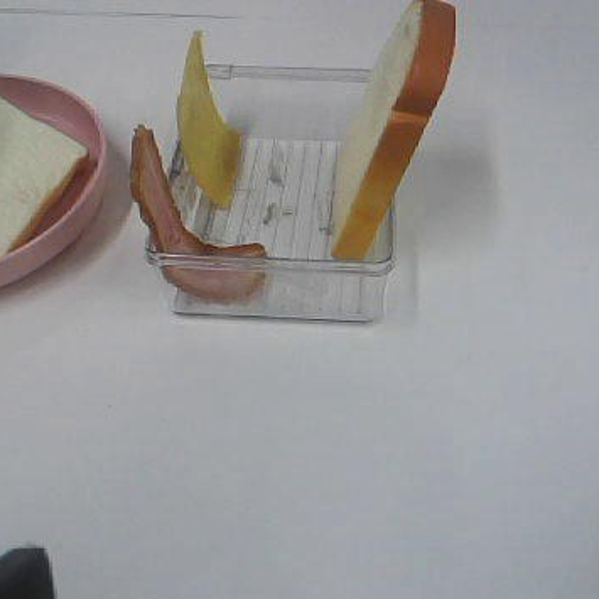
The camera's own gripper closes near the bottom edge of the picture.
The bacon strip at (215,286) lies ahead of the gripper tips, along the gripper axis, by 352 mm.
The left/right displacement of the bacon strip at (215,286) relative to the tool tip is 50 mm left.
